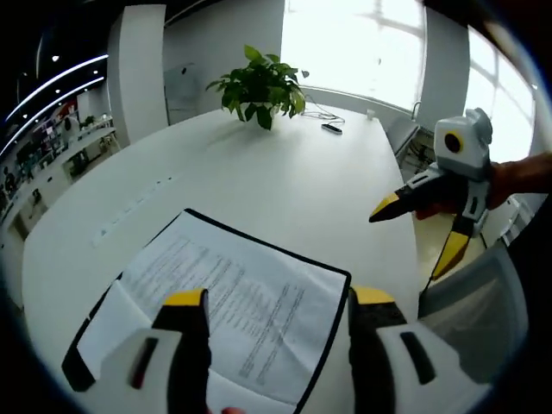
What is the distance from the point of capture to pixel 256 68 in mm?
548

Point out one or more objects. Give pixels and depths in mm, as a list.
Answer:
- plant (258, 87): 580 mm
- printed page (232, 297): 201 mm

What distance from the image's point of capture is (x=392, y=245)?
28.1 centimetres

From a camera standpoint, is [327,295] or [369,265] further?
[369,265]

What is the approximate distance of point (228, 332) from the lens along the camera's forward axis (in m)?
0.165

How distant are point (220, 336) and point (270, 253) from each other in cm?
13.6

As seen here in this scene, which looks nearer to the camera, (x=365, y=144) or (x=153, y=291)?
(x=153, y=291)

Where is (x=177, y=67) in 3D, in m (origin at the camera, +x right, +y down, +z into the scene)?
(-1.726, -2.388, 2.058)

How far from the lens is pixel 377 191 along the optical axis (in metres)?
0.414

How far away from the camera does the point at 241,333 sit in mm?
165

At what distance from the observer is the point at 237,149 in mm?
557

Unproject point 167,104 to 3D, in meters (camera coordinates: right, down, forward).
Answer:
(-2.075, -1.925, 2.559)

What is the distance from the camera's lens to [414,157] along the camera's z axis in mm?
1685

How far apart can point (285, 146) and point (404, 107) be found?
202.3cm

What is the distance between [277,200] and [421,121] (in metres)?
2.213

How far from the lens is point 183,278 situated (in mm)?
212

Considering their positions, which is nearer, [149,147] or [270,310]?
[270,310]

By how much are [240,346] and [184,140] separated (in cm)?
73.8
